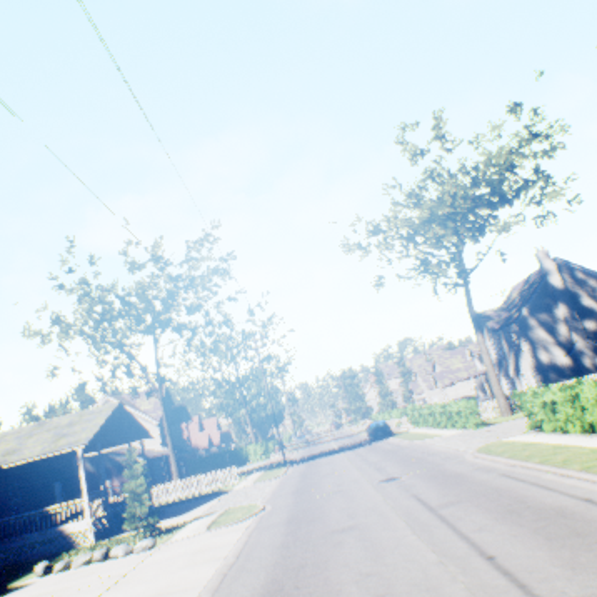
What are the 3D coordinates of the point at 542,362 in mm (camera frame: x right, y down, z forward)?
(20437, 5317, 48161)

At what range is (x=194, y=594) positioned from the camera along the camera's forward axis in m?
11.5

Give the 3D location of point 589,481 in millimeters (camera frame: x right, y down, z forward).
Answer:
(6736, 4250, 13601)

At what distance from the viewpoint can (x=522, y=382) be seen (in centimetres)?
5184

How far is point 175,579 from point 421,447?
70.1ft

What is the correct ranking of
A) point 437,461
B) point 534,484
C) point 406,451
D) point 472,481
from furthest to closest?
point 406,451
point 437,461
point 472,481
point 534,484

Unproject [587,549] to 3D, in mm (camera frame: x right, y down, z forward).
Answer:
(4350, 3808, 8906)

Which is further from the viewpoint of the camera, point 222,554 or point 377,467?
point 377,467

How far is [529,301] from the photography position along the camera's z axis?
161 ft

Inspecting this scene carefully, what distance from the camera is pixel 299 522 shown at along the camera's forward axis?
1715 centimetres

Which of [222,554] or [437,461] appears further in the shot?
[437,461]

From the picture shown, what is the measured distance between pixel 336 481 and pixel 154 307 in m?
20.9

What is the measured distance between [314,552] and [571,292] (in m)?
43.9

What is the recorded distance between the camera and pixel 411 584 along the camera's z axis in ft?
29.8

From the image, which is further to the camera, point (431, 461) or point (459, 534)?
point (431, 461)

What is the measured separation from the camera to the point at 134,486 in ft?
73.0

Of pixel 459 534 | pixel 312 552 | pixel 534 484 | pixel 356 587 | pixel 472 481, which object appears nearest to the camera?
pixel 356 587

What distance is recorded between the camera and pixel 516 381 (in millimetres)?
53285

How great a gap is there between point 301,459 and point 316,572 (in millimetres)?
40424

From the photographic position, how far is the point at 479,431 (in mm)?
33682

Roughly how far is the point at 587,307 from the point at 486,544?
4445 cm

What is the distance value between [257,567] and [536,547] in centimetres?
610

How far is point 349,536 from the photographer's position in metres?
13.7
